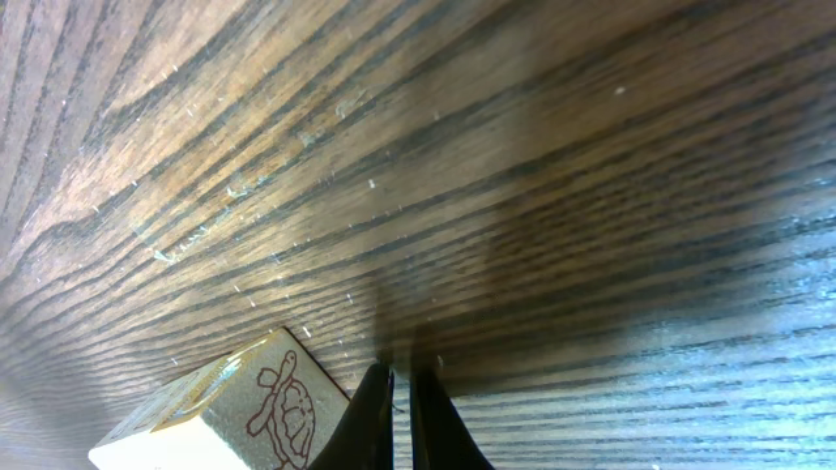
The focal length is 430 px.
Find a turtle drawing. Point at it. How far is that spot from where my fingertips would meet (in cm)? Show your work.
Where the fingertips would meet: at (413, 388), depth ≈ 9.5 cm
Turtle drawing: at (285, 418), depth ≈ 9.9 cm
Forward = object depth − fingertip depth = 9.9 − 9.5 = 0.4 cm
Right of the fingertips ≈ -3.0 cm
Down from the fingertips ≈ 0.9 cm
Distance = √(forward² + right² + down²) = √(0.4² + (-3.0)² + 0.9²) = 3.2 cm
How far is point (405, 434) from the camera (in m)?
0.11
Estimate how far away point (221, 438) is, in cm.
8.8
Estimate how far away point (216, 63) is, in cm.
7.7
